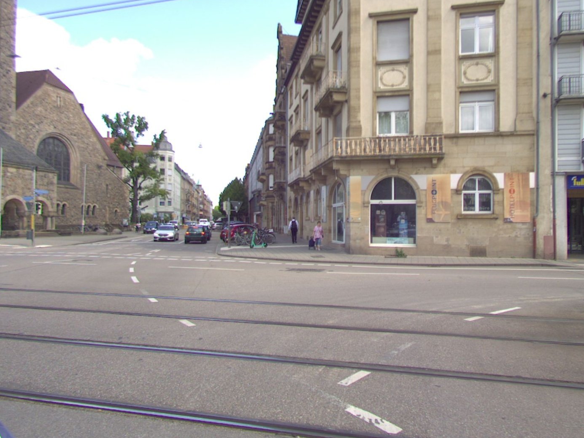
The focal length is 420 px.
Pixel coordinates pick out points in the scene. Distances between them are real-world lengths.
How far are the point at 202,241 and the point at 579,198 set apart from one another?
86.5ft

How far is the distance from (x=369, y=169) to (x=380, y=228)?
2893 millimetres

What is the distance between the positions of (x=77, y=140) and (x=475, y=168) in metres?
55.7

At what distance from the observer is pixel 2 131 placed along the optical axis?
47.3 meters

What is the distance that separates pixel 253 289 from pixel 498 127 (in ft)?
46.8

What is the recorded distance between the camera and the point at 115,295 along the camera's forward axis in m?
10.2

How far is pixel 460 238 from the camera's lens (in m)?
19.0

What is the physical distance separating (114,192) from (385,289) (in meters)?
64.6

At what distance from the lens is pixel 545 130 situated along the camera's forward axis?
712 inches

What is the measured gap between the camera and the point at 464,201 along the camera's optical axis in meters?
19.3

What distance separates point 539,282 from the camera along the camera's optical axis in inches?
488

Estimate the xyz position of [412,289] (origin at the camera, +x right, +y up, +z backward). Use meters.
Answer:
(3.17, -1.79, -10.88)

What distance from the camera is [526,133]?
18.2 m

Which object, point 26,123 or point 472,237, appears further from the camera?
point 26,123

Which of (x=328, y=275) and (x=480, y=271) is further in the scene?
(x=480, y=271)

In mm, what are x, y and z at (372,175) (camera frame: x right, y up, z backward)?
(3948, 2049, -20228)

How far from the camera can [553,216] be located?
59.2 feet

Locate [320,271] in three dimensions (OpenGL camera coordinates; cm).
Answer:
(118, -207, -1714)

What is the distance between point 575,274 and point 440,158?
716 cm

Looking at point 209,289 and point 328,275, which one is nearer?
point 209,289

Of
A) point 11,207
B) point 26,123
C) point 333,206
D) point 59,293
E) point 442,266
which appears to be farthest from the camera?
point 26,123

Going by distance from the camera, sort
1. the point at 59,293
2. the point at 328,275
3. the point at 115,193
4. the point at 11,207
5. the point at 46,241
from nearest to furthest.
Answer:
the point at 59,293
the point at 328,275
the point at 46,241
the point at 11,207
the point at 115,193

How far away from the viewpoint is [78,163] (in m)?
59.6
